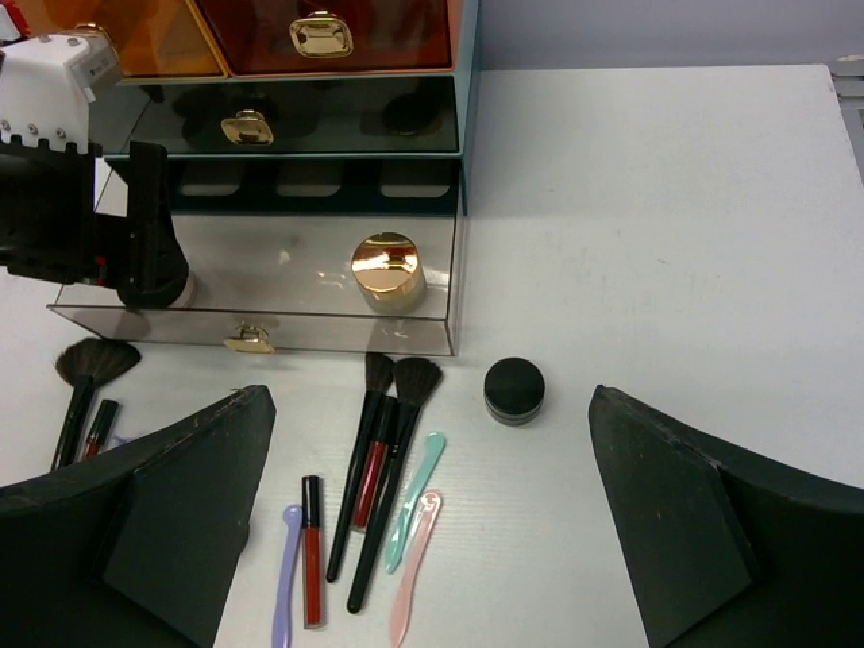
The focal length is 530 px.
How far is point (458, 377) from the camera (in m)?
0.436
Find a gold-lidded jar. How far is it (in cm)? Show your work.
Pixel: (385, 263)
Edges: (358, 281), (422, 266)
Span in pixels = √((422 - 358)² + (281 - 266)²) = 66 px
Physical span ≈ 5.3 cm
Depth = focal length × physical span / span in pixels = 530 × 5.3 / 66 = 42.6 cm
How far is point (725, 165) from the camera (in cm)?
49.5
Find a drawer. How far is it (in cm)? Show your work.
Pixel: (267, 37)
Edges: (216, 37), (458, 37)
Span in pixels = 458 - 216 = 242 px
Physical span ≈ 16.1 cm
Depth = focal length × physical span / span in pixels = 530 × 16.1 / 242 = 35.3 cm
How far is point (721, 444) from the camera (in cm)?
9.6
